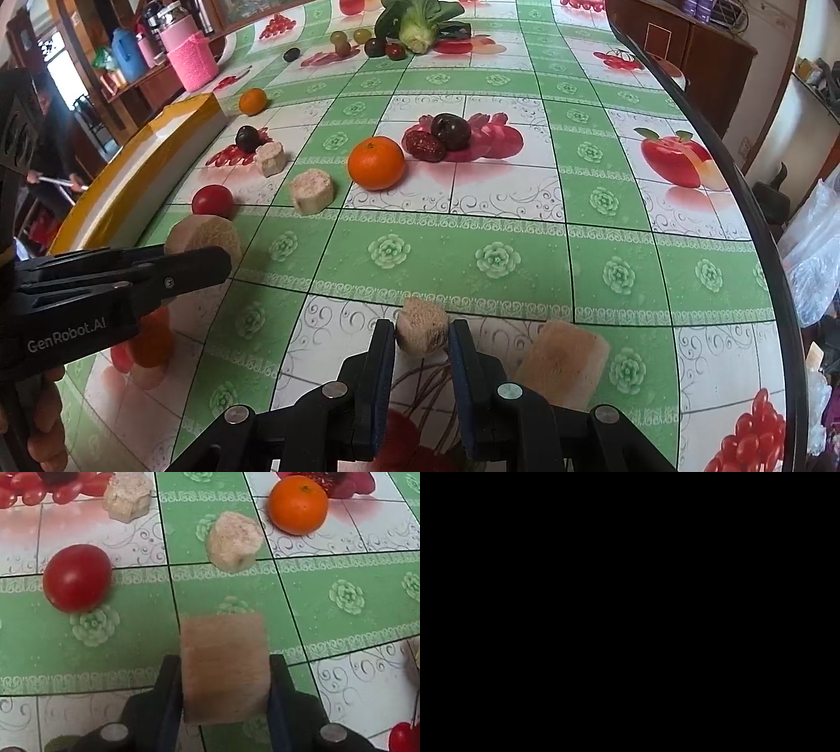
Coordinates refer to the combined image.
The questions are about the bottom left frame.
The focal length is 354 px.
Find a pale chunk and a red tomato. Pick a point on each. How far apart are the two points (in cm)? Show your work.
Pale chunk: pixel (235, 542), depth ≈ 17.6 cm
Red tomato: pixel (76, 579), depth ≈ 13.7 cm
Offset across the image ≈ 6.8 cm
Depth offset = 17.6 − 13.7 = 3.9 cm
Straight-line distance = √(offset across the image² + depth offset²) = √(6.8² + 3.9²) = 7.8 cm
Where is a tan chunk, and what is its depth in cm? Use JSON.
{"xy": [225, 667], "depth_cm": 10.1}
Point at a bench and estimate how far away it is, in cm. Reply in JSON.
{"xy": [343, 603], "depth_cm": 18.8}
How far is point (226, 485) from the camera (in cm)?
21.6
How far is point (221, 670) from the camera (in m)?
0.100
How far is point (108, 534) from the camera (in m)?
0.179
